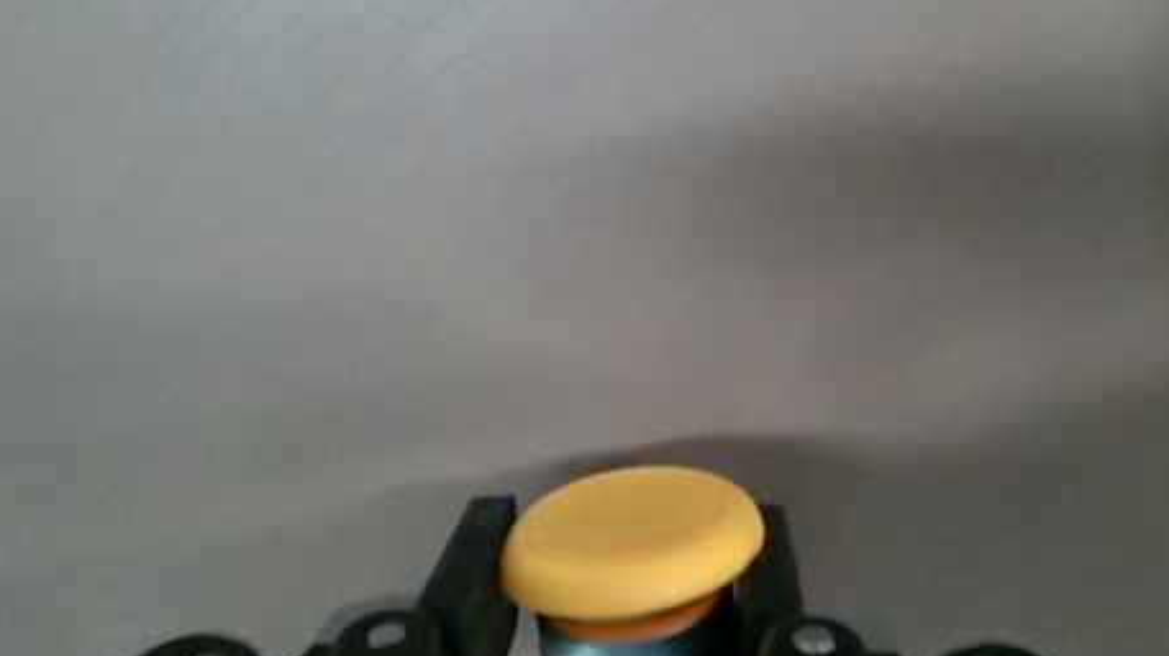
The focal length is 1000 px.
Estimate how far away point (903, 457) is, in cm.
17.8
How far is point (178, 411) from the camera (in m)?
0.189
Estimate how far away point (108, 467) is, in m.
0.192
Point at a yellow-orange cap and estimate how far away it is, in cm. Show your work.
Position in the image: (621, 544)
Edges: (501, 565), (759, 522)
Span in the image = sqrt((759 - 501)^2 + (565 - 522)^2) = 262 px
True span ≈ 3.6 cm
Distance from the camera = focal length * true span / span in the image = 1000 * 3.6 / 262 = 13.7 cm
